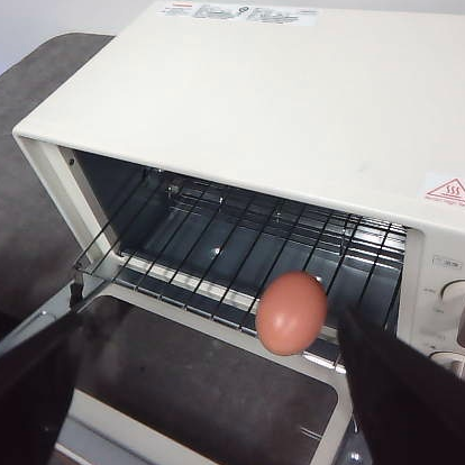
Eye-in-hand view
- what's the forward distance to the oven near (346, 93) from the fingertips along the gripper's axis
Measure in cm.
- 22.7 cm
- Determine the left-right offset of the oven near (346, 93) from the fingertips. Measure in cm.
- right by 8.8 cm
- Please report the up or down distance, in the wrist camera image, between the gripper's pointing line and the oven near (346, 93). Measure in cm.
- up by 2.0 cm
